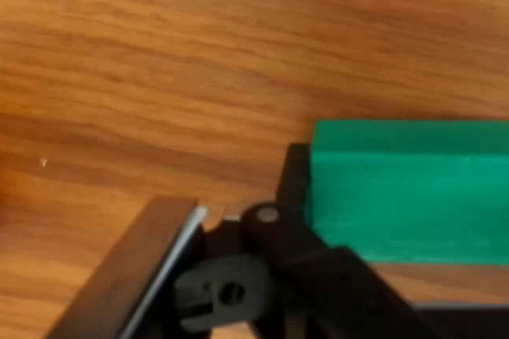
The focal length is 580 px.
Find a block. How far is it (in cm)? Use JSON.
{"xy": [434, 206], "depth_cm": 15.3}
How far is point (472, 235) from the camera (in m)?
0.153
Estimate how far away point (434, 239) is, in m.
0.154
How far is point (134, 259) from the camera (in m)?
0.103
